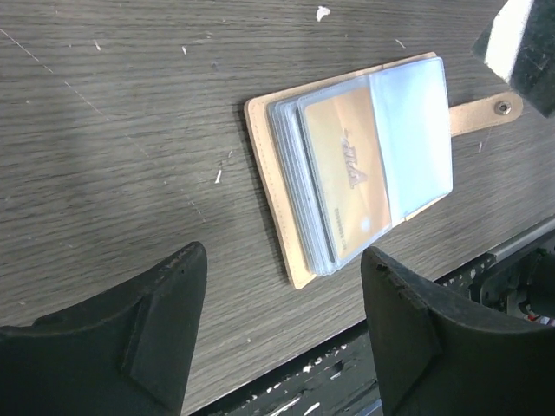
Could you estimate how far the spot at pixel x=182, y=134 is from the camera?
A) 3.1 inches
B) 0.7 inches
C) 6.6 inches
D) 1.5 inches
C)
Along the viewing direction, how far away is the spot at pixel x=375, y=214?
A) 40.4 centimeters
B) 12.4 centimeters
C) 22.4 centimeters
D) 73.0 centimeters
C)
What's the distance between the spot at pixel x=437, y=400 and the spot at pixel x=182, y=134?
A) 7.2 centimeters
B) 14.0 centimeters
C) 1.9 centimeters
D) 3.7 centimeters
B)
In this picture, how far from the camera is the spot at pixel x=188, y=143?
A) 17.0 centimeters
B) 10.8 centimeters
A)
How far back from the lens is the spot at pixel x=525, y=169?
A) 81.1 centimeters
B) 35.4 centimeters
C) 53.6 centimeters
B)
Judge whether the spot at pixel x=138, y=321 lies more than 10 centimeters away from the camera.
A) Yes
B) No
B)
